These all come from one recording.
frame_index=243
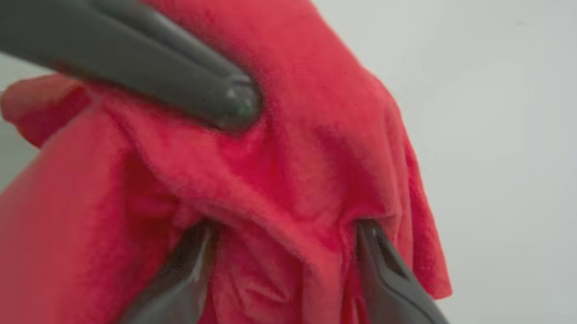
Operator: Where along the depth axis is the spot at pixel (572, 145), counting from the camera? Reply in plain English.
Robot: Looks like 42.5cm.
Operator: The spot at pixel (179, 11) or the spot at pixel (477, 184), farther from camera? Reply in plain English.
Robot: The spot at pixel (477, 184) is more distant.
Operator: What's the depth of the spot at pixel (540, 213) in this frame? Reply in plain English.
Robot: Estimated at 44.9cm.
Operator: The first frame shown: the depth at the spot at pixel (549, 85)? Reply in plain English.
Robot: About 44.1cm.
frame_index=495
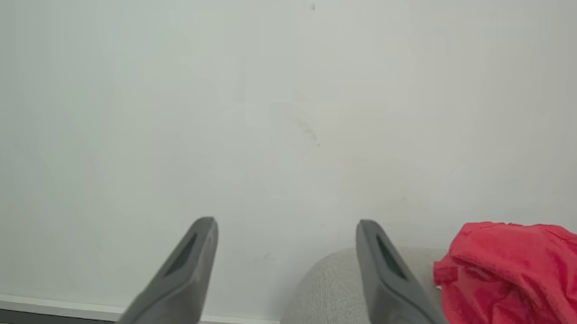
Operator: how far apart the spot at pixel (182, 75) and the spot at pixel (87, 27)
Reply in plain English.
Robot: Roughly 12.9cm in a straight line.
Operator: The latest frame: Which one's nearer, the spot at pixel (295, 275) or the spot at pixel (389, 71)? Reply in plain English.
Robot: It looks like the spot at pixel (389, 71) is nearer.
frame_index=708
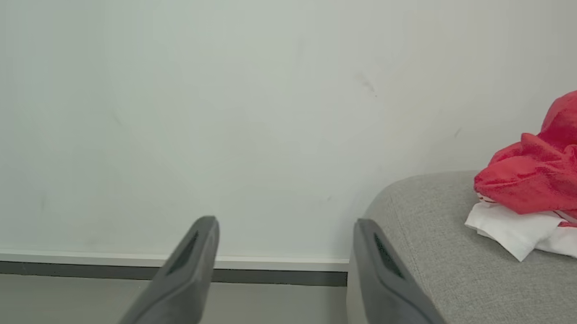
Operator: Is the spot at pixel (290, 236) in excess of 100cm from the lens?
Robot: no
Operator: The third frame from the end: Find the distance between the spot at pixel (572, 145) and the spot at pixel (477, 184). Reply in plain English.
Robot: My estimate is 12.1cm.
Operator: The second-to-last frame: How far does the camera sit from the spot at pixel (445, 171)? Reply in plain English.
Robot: The camera is 52.5cm from the spot at pixel (445, 171).
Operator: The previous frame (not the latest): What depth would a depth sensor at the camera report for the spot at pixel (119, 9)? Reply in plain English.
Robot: Its depth is about 46.5cm.
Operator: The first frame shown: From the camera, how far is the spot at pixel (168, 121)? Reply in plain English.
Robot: 7.7cm or so.
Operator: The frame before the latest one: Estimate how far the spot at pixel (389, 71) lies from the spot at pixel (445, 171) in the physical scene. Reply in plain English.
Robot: About 17.1cm.
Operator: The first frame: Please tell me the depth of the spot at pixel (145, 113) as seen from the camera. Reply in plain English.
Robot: Approximately 7.5cm.
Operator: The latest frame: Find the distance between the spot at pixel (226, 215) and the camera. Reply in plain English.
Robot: It's about 69.7cm away.
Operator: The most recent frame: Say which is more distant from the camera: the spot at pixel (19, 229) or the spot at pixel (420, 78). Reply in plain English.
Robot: It would be the spot at pixel (19, 229).
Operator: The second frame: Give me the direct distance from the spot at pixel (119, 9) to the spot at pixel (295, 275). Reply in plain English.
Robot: About 46.5cm apart.
